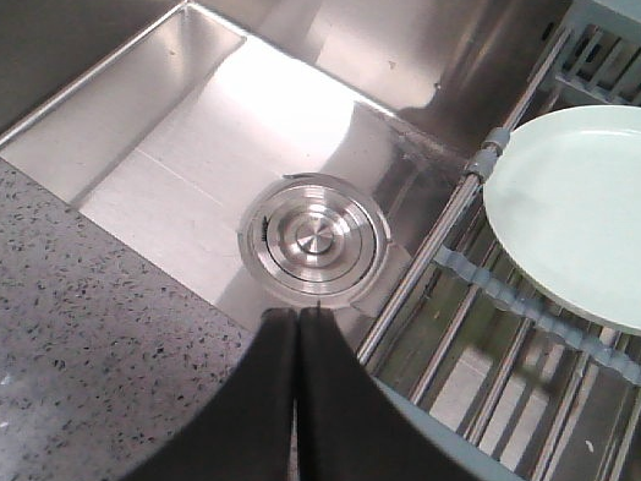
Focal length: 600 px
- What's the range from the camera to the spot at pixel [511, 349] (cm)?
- It's about 37.1 cm away.
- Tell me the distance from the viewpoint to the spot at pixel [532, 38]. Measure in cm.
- That's 48.1 cm.
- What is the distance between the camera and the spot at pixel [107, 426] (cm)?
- Its depth is about 24.6 cm.
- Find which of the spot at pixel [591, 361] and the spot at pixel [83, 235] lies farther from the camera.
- The more distant is the spot at pixel [591, 361].
